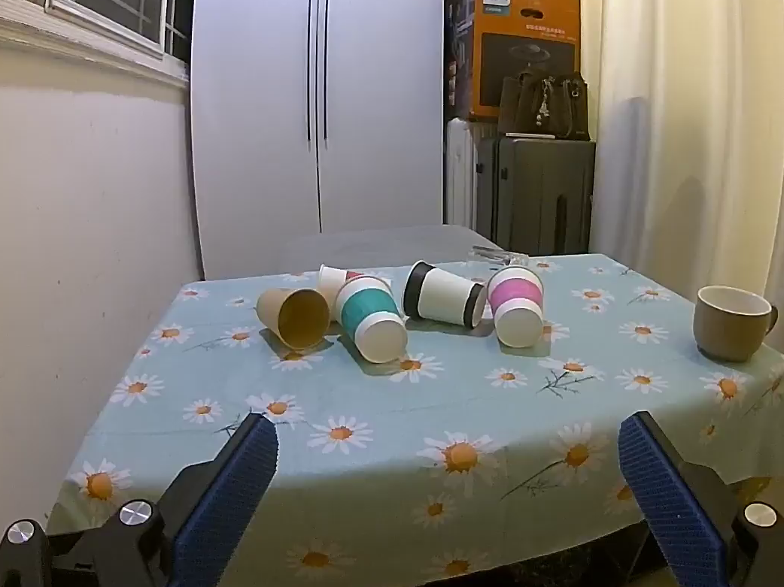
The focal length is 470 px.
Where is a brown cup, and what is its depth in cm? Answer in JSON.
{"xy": [293, 317], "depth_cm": 50.8}
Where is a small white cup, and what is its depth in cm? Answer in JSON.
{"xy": [332, 279], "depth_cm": 55.0}
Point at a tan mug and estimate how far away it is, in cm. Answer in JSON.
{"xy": [733, 323], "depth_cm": 45.6}
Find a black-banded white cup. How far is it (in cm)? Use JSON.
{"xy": [443, 295], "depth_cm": 55.3}
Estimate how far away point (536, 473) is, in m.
0.37
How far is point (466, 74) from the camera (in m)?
1.55
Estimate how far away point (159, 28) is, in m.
1.14
